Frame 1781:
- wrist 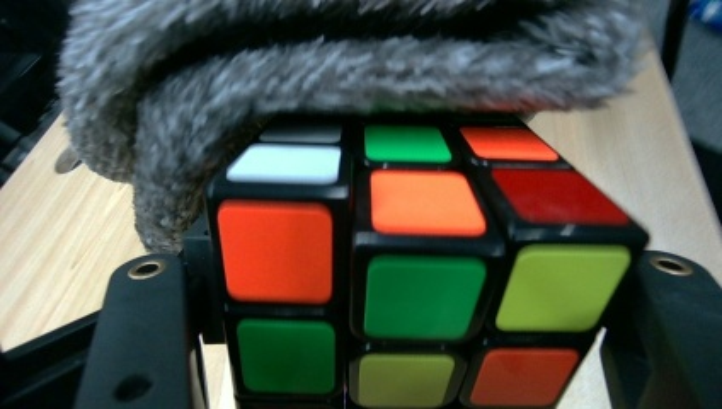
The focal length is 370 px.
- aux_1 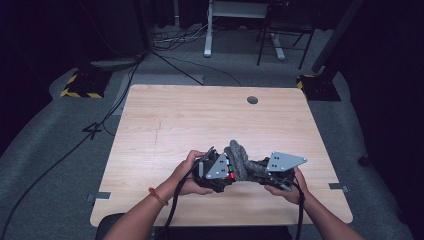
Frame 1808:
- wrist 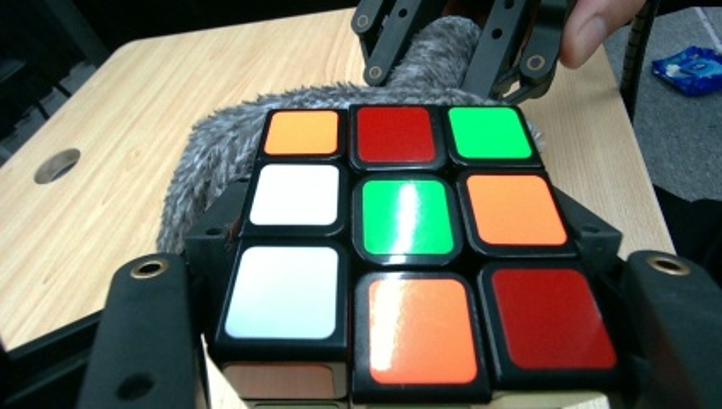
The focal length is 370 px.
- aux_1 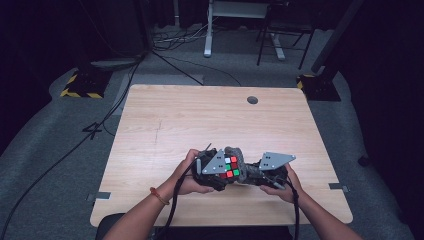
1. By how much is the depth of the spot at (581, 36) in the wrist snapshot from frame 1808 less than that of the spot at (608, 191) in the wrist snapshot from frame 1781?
6.9 centimetres
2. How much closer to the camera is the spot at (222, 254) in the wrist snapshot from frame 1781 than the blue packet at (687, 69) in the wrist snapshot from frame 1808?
110.7 centimetres
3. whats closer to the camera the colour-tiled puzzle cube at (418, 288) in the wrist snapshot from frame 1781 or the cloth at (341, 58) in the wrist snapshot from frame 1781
The colour-tiled puzzle cube
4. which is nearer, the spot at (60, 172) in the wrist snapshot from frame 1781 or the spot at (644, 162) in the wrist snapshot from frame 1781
The spot at (644, 162) in the wrist snapshot from frame 1781
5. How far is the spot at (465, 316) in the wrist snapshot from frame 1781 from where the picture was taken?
6.1 centimetres
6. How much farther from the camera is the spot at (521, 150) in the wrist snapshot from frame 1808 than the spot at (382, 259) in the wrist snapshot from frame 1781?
3.1 centimetres
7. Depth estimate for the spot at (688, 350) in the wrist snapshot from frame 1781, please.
5.3 centimetres
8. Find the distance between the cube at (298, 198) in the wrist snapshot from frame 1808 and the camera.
7.8 centimetres
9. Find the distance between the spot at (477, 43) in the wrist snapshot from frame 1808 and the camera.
13.2 centimetres
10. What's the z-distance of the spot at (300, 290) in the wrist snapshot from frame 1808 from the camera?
6.6 centimetres
